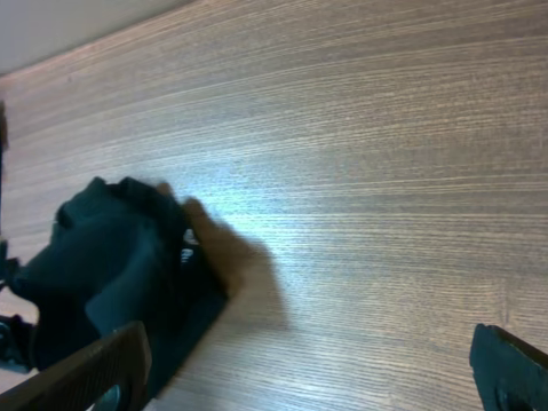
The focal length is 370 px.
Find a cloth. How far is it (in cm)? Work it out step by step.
Position in the image: (121, 270)
Endpoints: (50, 242), (191, 347)
Apparent span = √((191 − 50)² + (347 − 242)²) = 176 px
Physical span ≈ 15.7 cm
Distance = focal length × physical span ÷ apparent span = 370 × 15.7 ÷ 176 = 33.0 cm
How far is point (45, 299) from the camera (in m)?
0.304
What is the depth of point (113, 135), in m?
0.434
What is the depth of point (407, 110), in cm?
29.2
